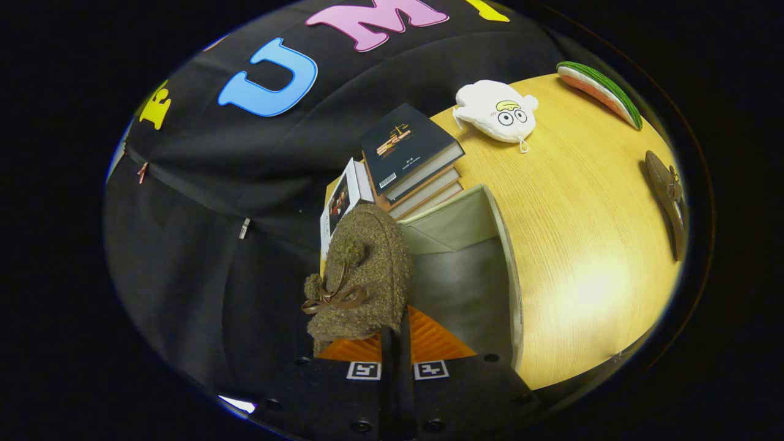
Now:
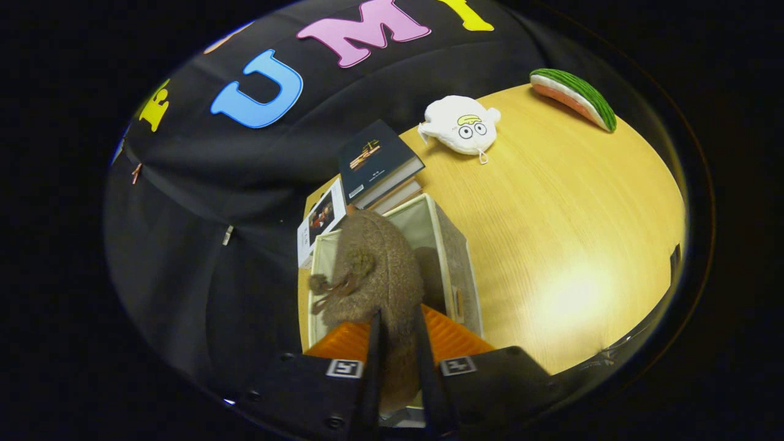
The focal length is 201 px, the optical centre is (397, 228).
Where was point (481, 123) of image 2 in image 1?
[521, 110]
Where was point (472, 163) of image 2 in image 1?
[511, 152]
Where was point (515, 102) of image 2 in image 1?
[546, 91]
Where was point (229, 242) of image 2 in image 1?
[246, 235]
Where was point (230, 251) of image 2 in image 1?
[247, 245]
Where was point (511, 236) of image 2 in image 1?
[557, 233]
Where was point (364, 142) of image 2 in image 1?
[391, 126]
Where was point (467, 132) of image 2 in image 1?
[507, 118]
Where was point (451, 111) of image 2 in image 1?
[487, 95]
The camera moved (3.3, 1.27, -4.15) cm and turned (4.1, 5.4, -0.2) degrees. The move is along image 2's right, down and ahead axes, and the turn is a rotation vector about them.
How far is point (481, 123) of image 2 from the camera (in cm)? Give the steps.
Same point in image 1: (521, 110)
Lens distortion: too large to triangulate
Estimated depth ≈ 34.1 cm
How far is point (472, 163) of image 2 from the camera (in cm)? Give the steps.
Same point in image 1: (511, 152)
Lens distortion: too large to triangulate
Estimated depth ≈ 41.8 cm
